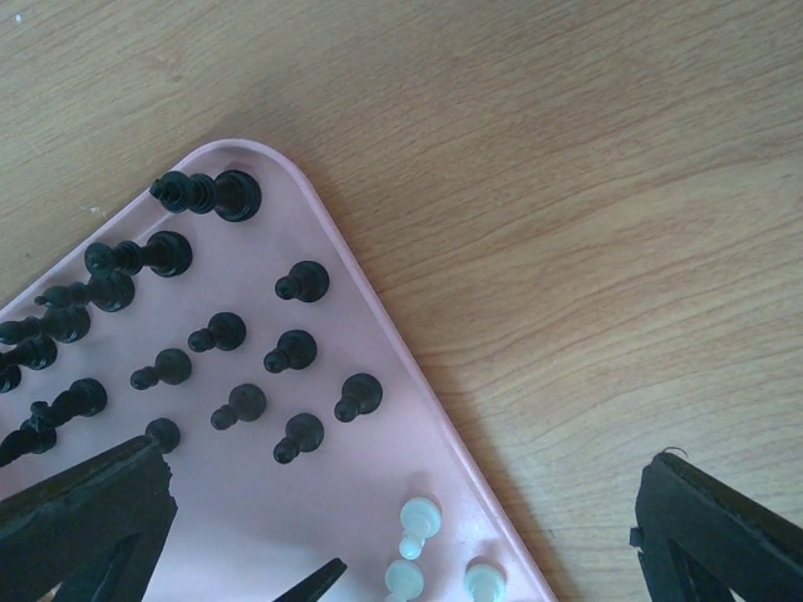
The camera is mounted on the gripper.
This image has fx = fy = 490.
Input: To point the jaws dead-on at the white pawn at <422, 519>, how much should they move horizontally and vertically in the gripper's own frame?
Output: Right 0.005 metres and down 0.084 metres.
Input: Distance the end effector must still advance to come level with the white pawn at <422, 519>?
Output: ~0.060 metres.
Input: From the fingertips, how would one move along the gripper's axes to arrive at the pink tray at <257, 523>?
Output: Left 0.066 metres, down 0.110 metres and forward 0.078 metres.
